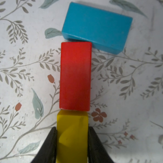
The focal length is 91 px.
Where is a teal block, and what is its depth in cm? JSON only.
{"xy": [96, 26], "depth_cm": 8.5}
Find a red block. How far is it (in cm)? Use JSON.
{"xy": [75, 76], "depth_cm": 8.7}
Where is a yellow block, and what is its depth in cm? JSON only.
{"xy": [72, 123], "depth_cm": 8.2}
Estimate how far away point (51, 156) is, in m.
0.069
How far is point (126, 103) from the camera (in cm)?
9.5
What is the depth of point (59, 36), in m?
0.104
